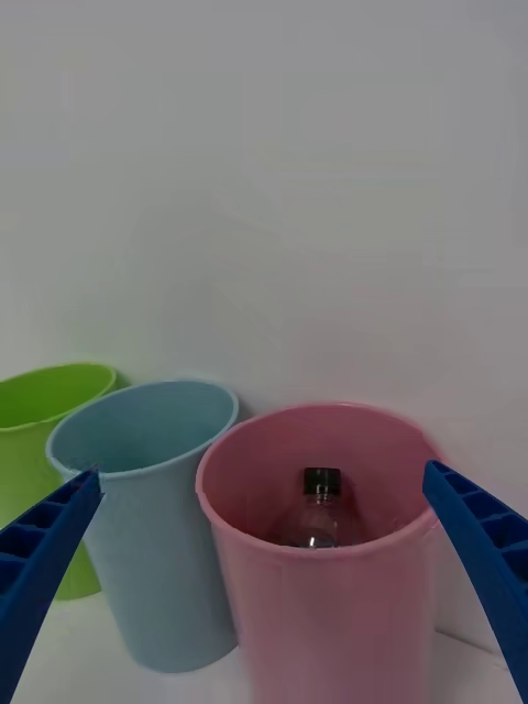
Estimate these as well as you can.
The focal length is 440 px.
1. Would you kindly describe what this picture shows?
A green, a light blue and a pink bin stand in a row against a pale wall, with a dark-capped clear bottle inside the pink one and blue gripper fingers at the edges of the view.
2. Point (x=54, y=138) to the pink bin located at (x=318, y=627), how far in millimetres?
481
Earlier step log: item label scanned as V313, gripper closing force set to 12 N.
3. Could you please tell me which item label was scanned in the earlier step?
The scanned item label was V313.
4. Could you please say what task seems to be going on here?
Sorting a bottle into a bin
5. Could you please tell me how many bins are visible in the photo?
There are three bins visible.
